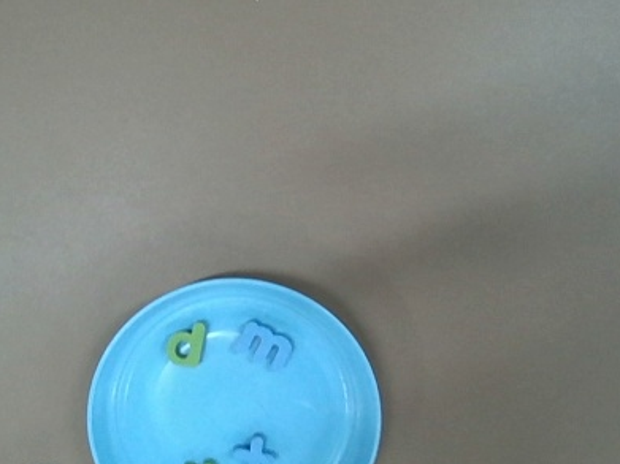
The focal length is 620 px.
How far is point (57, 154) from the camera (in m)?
0.42
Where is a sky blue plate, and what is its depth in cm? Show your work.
Location: (235, 428)
Opposite edges: (88, 418), (379, 418)
Apparent span = 379 - 88 = 291 px
True span: about 20.0 cm
Depth = focal length * true span / apparent span = 620 * 20.0 / 291 = 42.6 cm
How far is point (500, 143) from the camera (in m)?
0.42
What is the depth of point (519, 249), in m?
0.43
